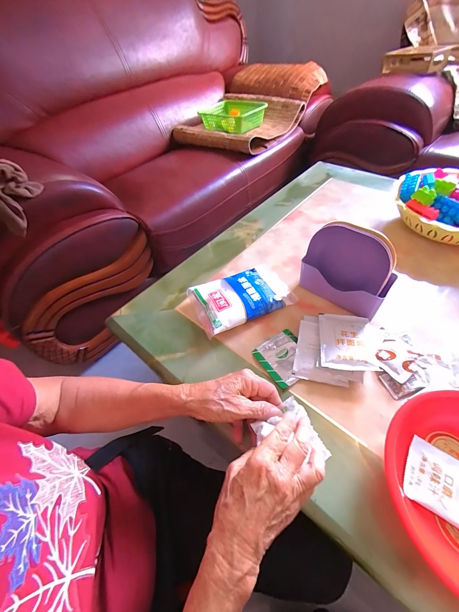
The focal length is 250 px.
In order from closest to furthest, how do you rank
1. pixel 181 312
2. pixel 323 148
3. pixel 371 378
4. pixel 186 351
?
pixel 371 378, pixel 186 351, pixel 181 312, pixel 323 148

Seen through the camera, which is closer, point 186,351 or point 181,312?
point 186,351

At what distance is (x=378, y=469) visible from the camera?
0.29 metres

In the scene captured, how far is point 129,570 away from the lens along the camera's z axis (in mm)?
306

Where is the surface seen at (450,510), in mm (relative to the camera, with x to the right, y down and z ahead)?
(227, 209, 256)

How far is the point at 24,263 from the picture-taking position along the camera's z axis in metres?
0.70

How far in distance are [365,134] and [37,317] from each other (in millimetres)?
1407

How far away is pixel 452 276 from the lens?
18.12 inches

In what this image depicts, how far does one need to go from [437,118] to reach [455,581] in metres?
1.46

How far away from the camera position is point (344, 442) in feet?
1.04

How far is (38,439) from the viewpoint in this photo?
0.28 m

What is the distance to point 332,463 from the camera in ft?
1.00

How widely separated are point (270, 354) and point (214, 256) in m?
0.27

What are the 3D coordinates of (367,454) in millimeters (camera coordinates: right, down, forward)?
(168, 179, 305)

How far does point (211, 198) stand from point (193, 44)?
985mm

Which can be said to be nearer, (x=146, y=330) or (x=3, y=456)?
(x=3, y=456)

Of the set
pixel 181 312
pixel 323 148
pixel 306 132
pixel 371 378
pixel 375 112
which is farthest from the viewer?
pixel 306 132

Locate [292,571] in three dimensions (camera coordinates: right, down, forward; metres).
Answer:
(0.079, 0.330, 0.323)

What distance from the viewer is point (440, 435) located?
11.77 inches

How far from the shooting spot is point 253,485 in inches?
9.60

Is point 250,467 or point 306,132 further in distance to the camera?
point 306,132

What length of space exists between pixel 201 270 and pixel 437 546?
0.50 meters

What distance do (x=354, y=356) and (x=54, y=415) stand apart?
397 millimetres
